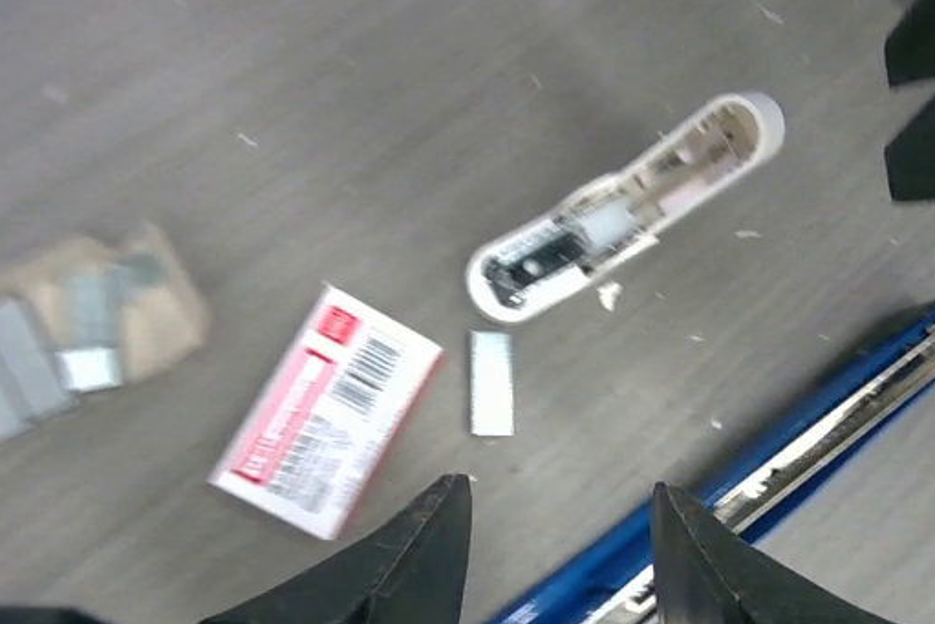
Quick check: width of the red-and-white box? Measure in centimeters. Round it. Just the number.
4
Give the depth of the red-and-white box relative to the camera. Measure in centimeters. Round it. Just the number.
21
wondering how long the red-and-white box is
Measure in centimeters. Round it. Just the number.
7
